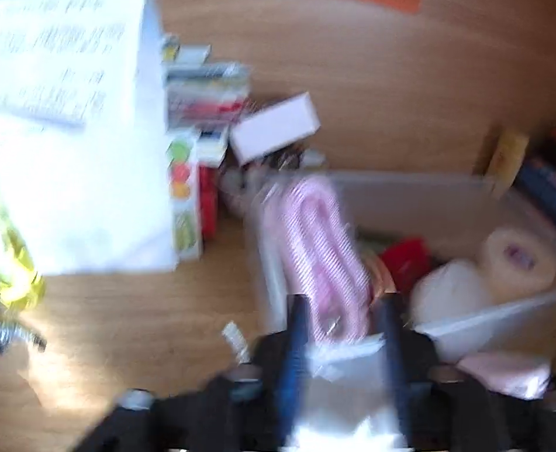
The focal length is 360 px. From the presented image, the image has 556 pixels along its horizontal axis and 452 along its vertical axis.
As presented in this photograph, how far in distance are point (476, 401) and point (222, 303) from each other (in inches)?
9.03

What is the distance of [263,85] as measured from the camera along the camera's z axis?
345 mm

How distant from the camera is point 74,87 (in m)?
0.158

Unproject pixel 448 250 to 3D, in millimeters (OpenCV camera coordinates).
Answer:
(173, 27, 338)

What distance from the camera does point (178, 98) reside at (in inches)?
8.89

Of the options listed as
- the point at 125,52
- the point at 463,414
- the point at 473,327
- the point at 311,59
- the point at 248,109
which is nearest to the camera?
the point at 463,414

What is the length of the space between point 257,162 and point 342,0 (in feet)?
0.596

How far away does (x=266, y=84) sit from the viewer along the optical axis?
0.344 metres

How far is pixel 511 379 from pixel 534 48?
0.428 meters

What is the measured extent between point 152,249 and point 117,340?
0.262 feet

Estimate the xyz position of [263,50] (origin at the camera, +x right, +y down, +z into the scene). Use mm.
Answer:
(-19, -169, 323)

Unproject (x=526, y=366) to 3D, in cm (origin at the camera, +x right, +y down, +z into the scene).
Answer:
(14.3, 8.7, 16.5)

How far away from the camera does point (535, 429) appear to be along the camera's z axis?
0.178 ft

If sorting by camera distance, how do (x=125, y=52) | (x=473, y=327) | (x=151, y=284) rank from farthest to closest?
(x=151, y=284), (x=473, y=327), (x=125, y=52)

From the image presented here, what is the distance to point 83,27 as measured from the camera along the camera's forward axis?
0.455 ft

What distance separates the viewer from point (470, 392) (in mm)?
62

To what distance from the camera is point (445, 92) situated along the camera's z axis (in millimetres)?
378

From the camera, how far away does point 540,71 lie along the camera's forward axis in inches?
14.42

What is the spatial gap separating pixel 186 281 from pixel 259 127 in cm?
14.0

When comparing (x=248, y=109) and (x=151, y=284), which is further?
(x=248, y=109)

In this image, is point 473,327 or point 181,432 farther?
point 473,327

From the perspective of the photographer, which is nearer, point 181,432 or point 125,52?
point 181,432

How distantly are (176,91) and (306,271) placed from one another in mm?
146
